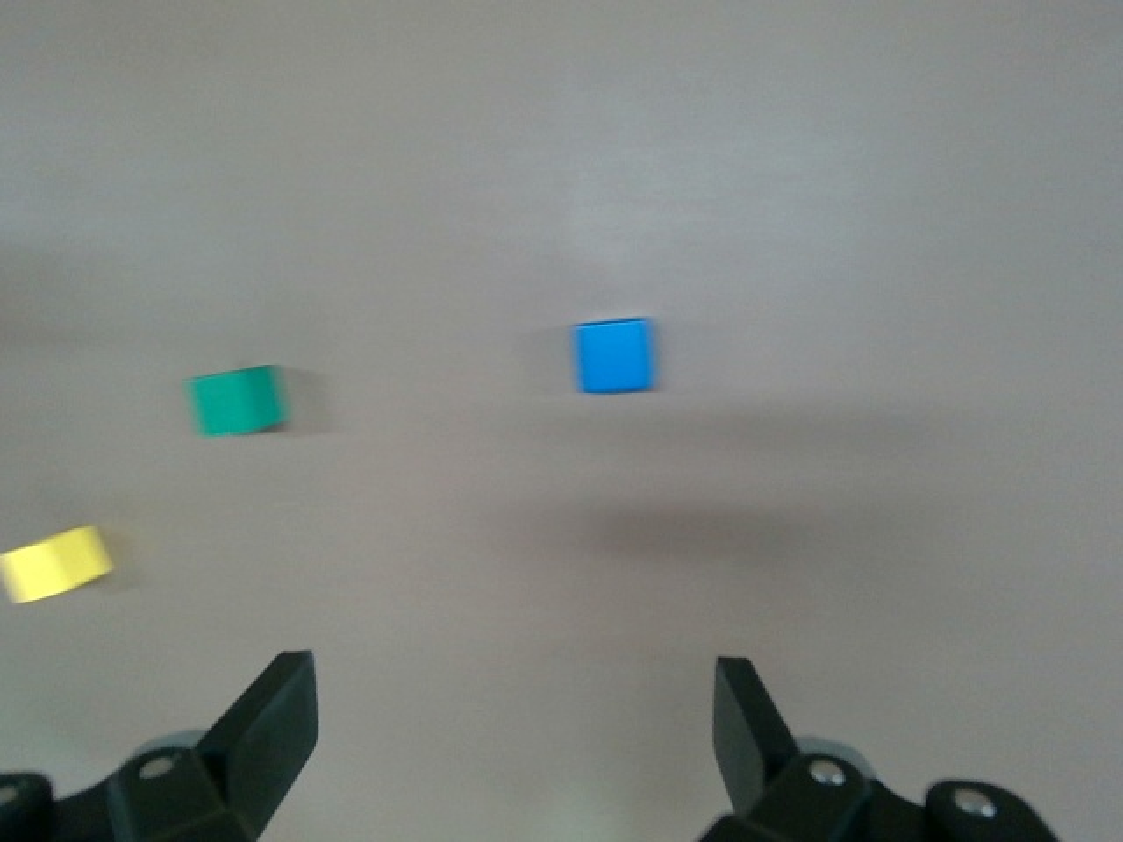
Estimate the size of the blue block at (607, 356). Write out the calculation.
Actual size ≈ 5.5 cm
Edges: (576, 358), (653, 354)
Apparent size = √((653 - 576)² + (358 - 354)²) = 77 px
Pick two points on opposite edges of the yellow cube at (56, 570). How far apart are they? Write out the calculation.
Actual size ≈ 5.2 cm
Edges: (45, 538), (64, 591)
Apparent size = √((64 - 45)² + (591 - 538)²) = 56 px
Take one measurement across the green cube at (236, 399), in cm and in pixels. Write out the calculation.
Actual size ≈ 5.2 cm
Edges: (231, 370), (243, 434)
Apparent size = √((243 - 231)² + (434 - 370)²) = 65 px
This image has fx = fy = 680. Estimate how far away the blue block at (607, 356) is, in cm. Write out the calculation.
Depth = focal length · actual size / apparent size = 680 · 5.5 / 77 = 48.6 cm
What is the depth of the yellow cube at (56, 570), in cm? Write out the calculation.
Depth = focal length · actual size / apparent size = 680 · 5.2 / 56 = 63.1 cm
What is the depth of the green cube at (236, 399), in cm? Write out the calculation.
Depth = focal length · actual size / apparent size = 680 · 5.2 / 65 = 54.4 cm
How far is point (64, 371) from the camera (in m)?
0.625
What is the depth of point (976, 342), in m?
0.479
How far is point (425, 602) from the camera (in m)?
0.601
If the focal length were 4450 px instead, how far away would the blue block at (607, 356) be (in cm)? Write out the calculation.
Depth = focal length · actual size / apparent size = 4450 · 5.5 / 77 = 317.9 cm
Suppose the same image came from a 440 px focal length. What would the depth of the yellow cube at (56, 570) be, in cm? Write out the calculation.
Depth = focal length · actual size / apparent size = 440 · 5.2 / 56 = 40.9 cm
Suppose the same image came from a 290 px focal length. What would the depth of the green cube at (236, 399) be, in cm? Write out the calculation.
Depth = focal length · actual size / apparent size = 290 · 5.2 / 65 = 23.2 cm
